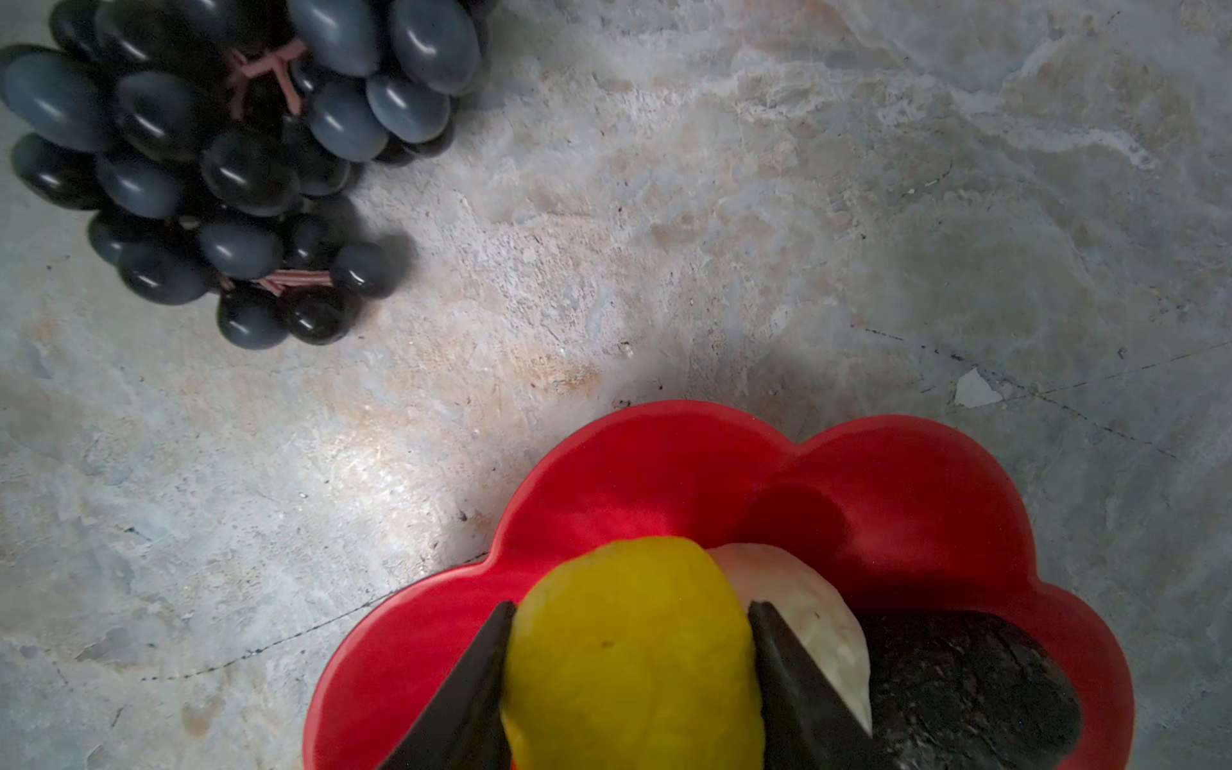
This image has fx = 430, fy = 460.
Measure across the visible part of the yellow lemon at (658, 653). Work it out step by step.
Physical size: about 4.4 cm
Opposite edges: (507, 653), (754, 653)
Size in the image = 754 - 507 = 247 px
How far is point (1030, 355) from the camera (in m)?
0.18
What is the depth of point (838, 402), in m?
0.18
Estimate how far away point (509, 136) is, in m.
0.15
